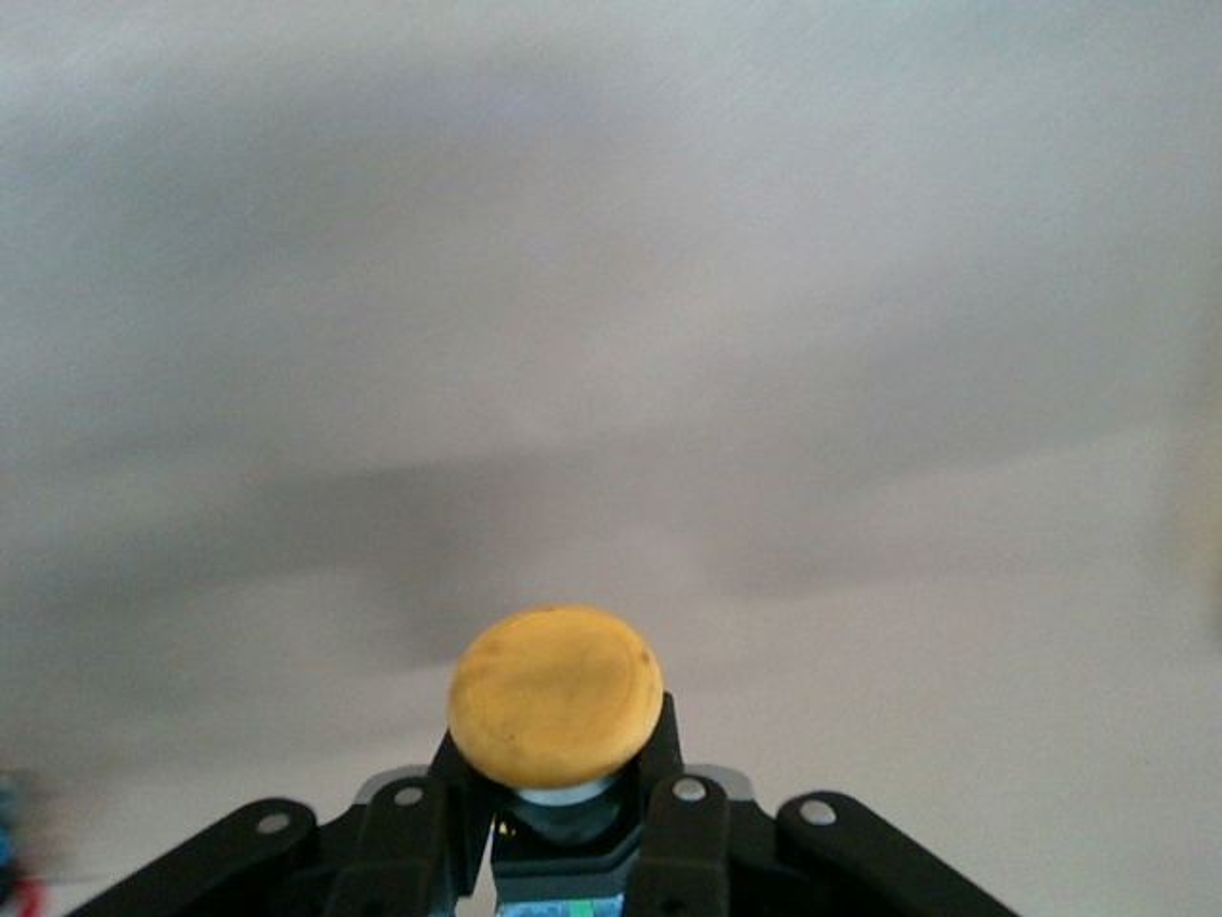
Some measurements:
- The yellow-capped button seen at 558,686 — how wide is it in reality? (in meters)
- About 0.038 meters
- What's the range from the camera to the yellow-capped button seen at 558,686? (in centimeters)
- About 13.1 centimeters
